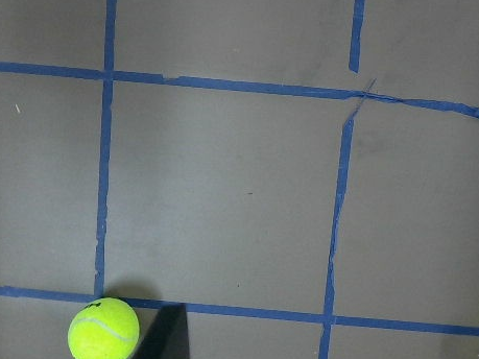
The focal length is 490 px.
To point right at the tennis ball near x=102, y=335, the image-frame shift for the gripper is down.
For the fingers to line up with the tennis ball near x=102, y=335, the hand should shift 0.197 m left.
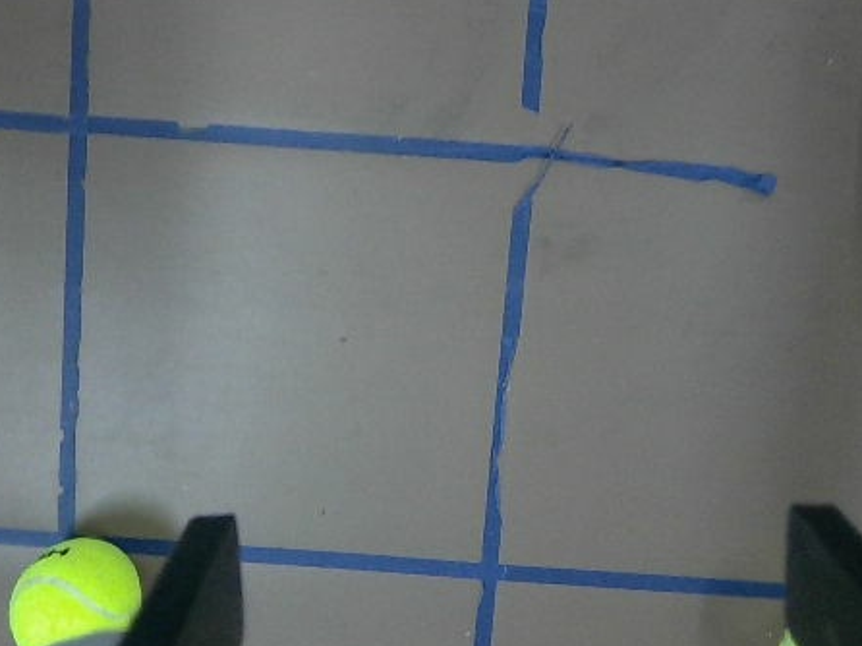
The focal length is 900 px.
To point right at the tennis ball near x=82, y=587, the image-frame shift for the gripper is down.
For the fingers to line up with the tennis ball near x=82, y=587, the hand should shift 0.200 m left.
